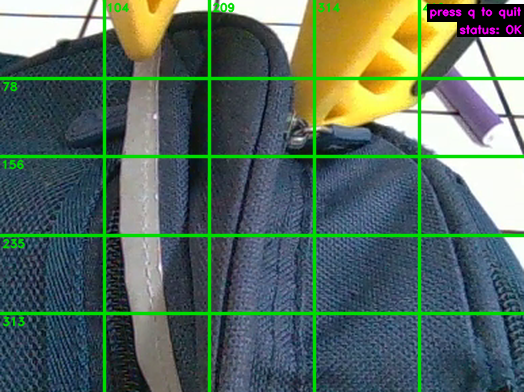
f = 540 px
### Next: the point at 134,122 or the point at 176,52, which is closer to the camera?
the point at 134,122

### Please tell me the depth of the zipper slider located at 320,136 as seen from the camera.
approximately 145 mm

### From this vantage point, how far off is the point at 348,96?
approximately 149 mm

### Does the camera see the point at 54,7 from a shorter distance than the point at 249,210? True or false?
false

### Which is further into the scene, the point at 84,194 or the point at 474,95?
the point at 474,95

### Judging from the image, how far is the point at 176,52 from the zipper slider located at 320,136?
approximately 46 mm

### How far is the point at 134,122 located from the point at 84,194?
approximately 23 mm

